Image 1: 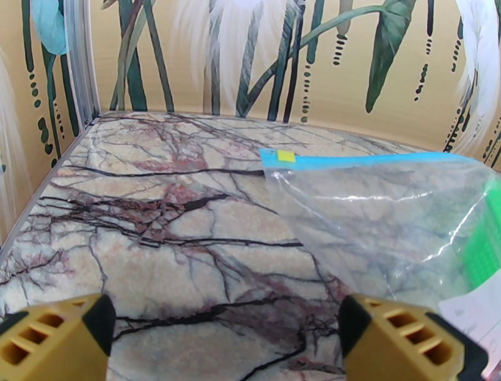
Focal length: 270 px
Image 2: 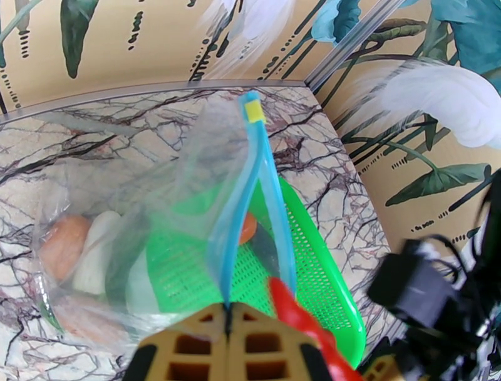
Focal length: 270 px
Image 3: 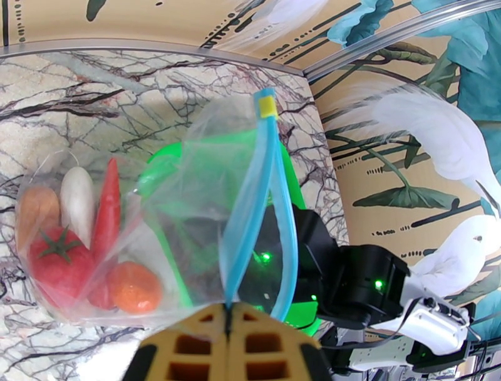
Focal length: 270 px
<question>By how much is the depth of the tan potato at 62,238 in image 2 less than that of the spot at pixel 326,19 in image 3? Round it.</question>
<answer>0.20 meters</answer>
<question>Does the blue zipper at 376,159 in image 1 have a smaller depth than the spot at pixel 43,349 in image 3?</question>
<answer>no</answer>
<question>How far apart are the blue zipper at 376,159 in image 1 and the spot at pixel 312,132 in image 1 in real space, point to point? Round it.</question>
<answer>0.11 meters</answer>
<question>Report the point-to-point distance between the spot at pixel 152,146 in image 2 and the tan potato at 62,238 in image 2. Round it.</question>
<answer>0.22 meters</answer>
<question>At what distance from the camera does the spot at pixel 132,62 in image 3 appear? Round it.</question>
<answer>0.39 meters</answer>
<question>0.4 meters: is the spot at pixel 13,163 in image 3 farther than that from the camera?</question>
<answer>no</answer>
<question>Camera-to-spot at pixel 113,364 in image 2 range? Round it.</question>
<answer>0.27 meters</answer>
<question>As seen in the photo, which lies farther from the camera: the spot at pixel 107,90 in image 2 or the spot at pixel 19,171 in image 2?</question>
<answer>the spot at pixel 107,90 in image 2</answer>
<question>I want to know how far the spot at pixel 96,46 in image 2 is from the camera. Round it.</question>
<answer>0.33 meters</answer>
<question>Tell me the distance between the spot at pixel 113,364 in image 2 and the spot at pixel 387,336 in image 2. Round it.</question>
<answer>0.64 meters</answer>
